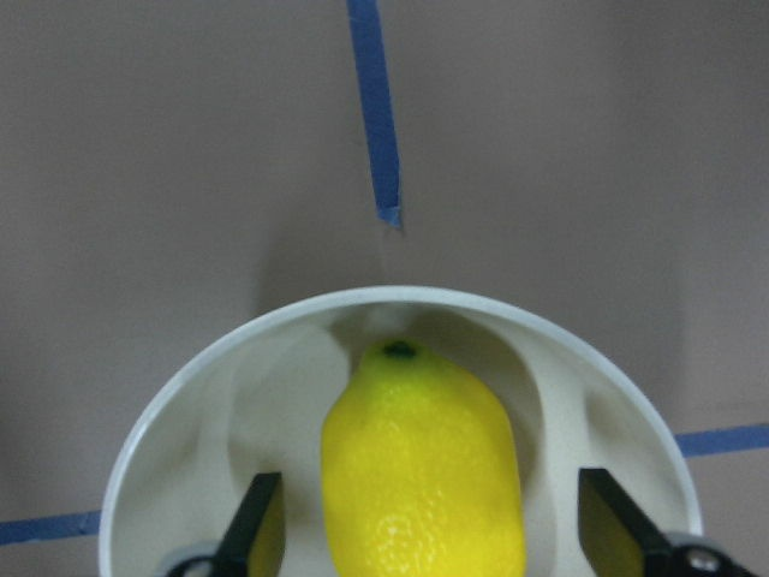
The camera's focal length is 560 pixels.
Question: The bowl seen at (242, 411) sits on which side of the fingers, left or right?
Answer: Left.

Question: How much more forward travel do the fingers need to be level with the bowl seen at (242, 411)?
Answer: Roughly 0.032 m.

